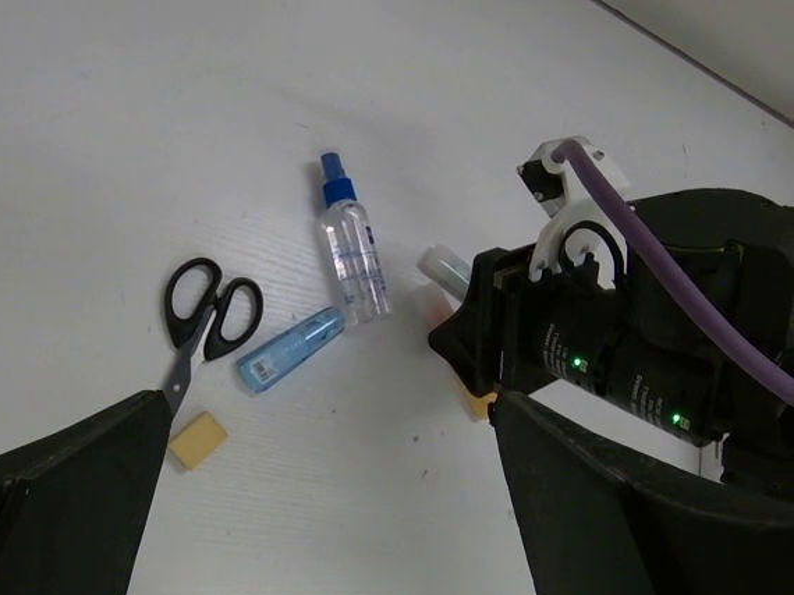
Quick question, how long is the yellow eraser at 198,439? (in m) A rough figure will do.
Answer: Approx. 0.03 m.
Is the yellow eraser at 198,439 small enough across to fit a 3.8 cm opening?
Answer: Yes.
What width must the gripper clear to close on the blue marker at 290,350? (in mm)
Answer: Approx. 24 mm.
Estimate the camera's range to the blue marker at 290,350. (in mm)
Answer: Approx. 369 mm.
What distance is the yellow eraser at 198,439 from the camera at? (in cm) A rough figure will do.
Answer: Approx. 34 cm.
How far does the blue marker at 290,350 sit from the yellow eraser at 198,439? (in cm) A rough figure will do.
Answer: Approx. 8 cm.
